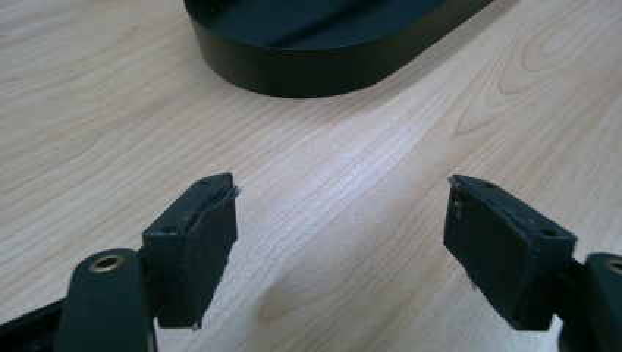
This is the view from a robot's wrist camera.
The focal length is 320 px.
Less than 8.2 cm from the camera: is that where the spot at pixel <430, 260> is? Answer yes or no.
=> No
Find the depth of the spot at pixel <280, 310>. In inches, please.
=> 4.5 in
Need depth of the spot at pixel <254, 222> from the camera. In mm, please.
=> 136 mm
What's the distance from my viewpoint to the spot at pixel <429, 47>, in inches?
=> 8.1 in
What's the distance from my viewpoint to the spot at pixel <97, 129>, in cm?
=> 17.1 cm
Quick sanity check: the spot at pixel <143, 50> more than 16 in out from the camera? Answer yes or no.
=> No
